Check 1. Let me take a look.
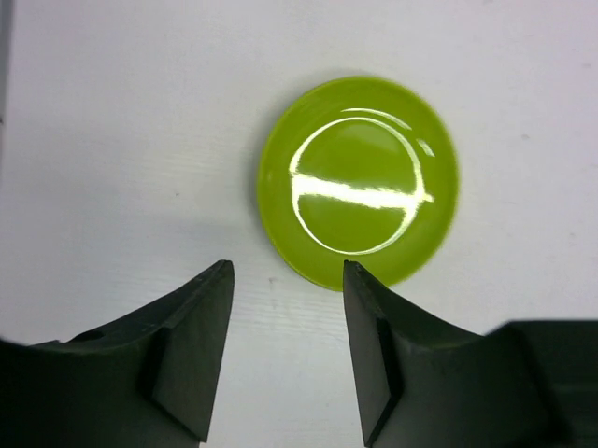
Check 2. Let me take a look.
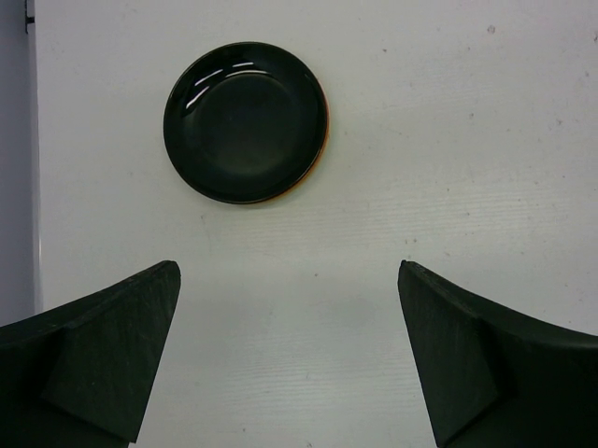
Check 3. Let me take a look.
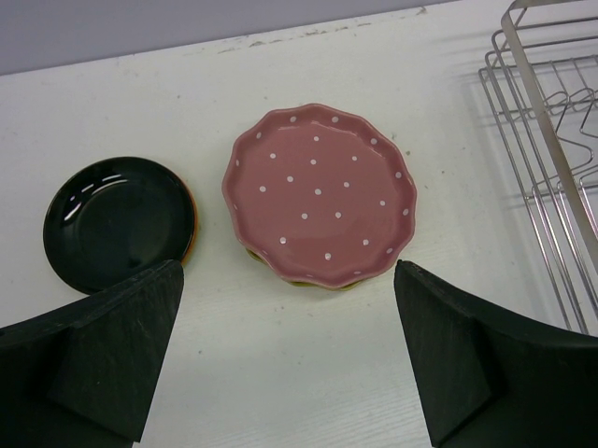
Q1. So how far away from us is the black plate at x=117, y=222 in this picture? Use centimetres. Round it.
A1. 38 centimetres

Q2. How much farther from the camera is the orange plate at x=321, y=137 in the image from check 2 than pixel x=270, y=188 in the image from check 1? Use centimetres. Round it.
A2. 7 centimetres

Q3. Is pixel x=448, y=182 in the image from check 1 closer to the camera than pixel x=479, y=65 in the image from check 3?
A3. yes

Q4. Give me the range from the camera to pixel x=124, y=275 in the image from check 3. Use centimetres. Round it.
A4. 36 centimetres

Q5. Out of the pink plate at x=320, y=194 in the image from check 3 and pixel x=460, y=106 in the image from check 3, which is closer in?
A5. the pink plate at x=320, y=194 in the image from check 3

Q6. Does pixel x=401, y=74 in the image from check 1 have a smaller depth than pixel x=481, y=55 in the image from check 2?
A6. yes

